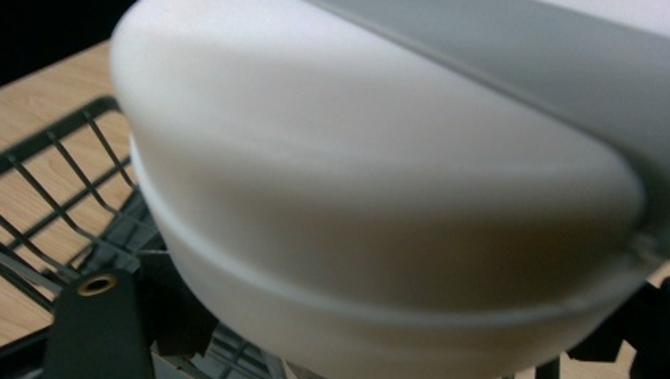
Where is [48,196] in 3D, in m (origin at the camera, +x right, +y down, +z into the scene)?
(-0.145, 0.004, 0.173)

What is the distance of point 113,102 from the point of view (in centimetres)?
18.7

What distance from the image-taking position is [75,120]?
0.173m

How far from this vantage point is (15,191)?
277 millimetres

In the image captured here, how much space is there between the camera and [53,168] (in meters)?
0.294

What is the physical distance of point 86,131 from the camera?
332mm

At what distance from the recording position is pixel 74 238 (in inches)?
9.59

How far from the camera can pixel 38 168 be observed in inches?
11.56

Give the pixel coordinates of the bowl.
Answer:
(381,196)

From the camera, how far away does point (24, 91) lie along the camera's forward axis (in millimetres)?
383
